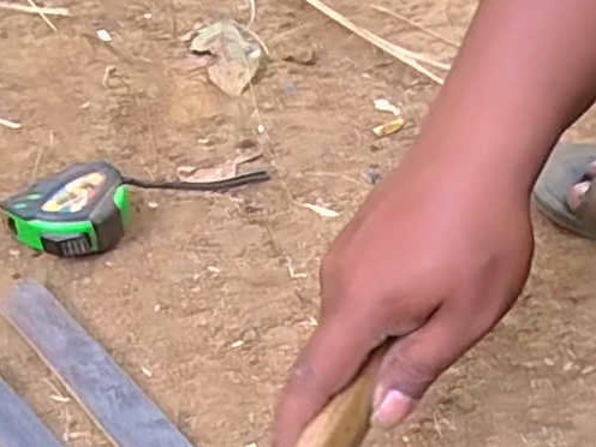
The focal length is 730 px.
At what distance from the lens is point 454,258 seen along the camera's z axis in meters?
0.30

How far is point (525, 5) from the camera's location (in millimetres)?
334

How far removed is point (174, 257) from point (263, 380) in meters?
0.12

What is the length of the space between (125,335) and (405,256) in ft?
0.84

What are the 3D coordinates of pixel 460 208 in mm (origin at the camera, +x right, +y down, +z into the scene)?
(68, -6, 305)

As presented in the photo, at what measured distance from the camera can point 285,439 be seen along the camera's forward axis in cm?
30.3

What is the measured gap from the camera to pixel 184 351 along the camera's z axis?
484 millimetres

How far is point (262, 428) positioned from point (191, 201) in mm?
211

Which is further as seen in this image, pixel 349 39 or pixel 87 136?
pixel 349 39

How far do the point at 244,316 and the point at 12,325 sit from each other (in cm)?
15.2

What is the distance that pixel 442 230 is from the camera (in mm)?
303

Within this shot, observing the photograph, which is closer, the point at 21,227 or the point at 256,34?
the point at 21,227

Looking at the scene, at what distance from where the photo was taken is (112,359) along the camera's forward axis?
0.47 meters

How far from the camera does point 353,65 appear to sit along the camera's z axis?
0.74 meters

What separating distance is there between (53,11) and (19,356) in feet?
1.36

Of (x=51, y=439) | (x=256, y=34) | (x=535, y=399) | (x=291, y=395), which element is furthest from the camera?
(x=256, y=34)

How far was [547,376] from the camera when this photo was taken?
492mm

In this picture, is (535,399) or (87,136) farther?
(87,136)

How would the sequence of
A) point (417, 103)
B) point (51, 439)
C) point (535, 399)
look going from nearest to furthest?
point (51, 439)
point (535, 399)
point (417, 103)

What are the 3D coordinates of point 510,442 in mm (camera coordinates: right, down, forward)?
(132, 136, 457)

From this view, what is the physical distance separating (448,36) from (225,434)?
498 mm

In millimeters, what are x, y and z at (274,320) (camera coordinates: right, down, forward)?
(-16, 67, 509)

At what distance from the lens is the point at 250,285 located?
531mm
